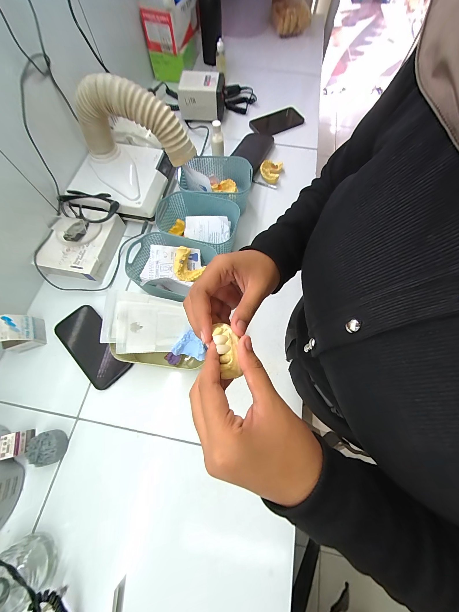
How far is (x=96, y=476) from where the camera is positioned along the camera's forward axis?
411 mm

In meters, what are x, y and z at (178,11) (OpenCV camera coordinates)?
(-0.159, -0.917, 0.690)

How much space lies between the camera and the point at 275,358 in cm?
43.9

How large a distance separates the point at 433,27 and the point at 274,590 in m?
0.73

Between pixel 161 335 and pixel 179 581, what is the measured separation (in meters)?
0.43

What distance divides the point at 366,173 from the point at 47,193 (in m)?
0.60

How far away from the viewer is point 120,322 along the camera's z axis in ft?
1.21

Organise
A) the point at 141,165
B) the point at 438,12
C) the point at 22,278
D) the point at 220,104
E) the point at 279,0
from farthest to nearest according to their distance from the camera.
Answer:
the point at 279,0
the point at 220,104
the point at 141,165
the point at 22,278
the point at 438,12

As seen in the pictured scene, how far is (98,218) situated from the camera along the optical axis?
487 millimetres

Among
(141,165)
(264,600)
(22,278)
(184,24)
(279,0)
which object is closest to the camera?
(264,600)

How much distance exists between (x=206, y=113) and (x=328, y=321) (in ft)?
2.56

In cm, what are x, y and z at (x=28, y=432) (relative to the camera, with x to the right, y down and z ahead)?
(-34.4, 21.7, 38.0)

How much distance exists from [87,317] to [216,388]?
1.352 feet

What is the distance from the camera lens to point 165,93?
76.5 cm

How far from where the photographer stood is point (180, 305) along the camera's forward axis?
15.53 inches

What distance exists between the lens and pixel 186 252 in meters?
0.43

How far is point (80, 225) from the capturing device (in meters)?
0.47

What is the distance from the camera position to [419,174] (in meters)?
0.14

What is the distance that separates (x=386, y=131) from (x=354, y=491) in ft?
0.92

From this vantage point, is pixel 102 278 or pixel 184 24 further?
pixel 184 24

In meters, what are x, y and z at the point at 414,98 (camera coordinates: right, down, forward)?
(0.129, -0.145, 0.155)

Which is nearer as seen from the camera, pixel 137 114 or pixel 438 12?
pixel 438 12

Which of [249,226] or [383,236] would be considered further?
[249,226]
